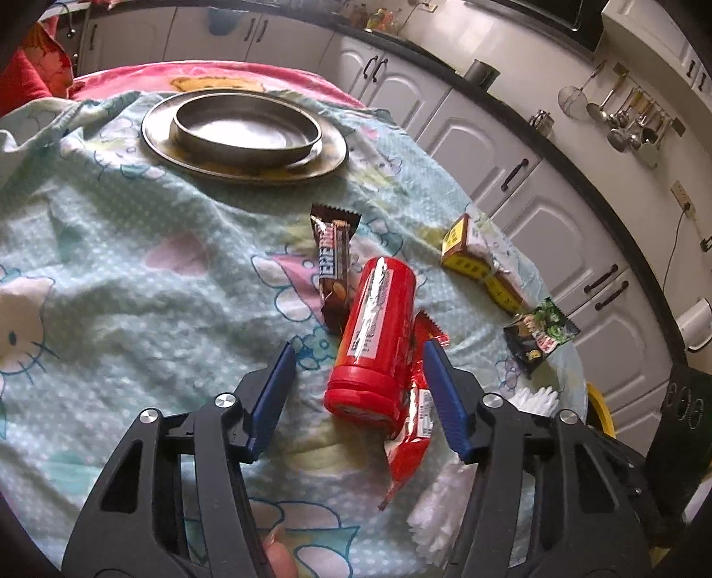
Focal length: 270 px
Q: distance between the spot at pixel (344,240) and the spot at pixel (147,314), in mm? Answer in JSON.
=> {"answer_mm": 117}
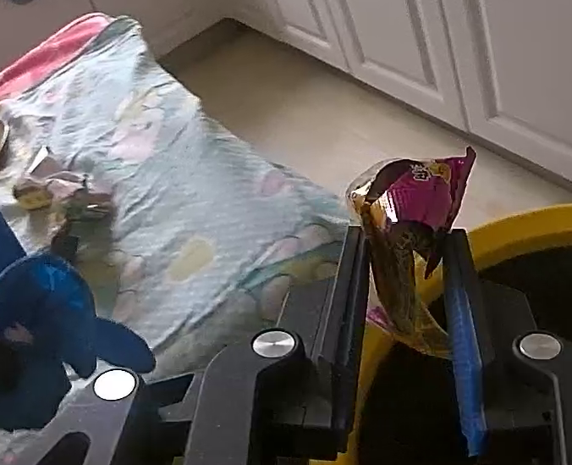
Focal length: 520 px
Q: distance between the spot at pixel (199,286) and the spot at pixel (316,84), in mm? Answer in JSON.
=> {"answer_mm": 1227}
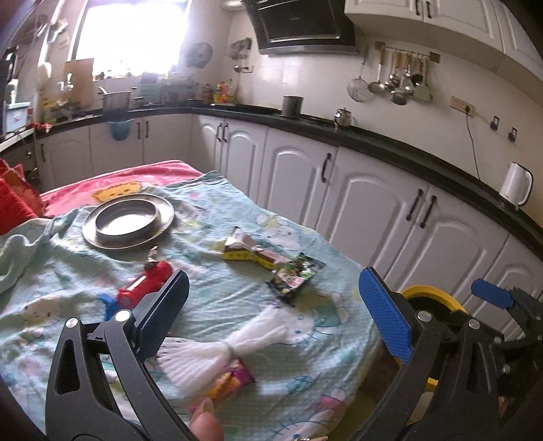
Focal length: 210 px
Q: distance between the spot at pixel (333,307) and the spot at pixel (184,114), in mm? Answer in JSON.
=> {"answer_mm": 1631}
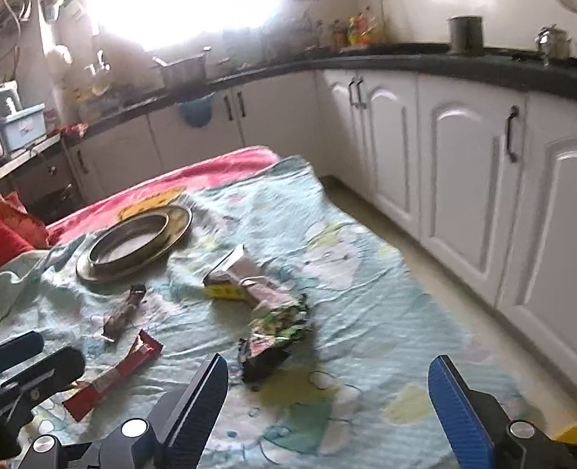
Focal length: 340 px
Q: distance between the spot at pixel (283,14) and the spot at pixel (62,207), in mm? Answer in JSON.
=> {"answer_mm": 1645}
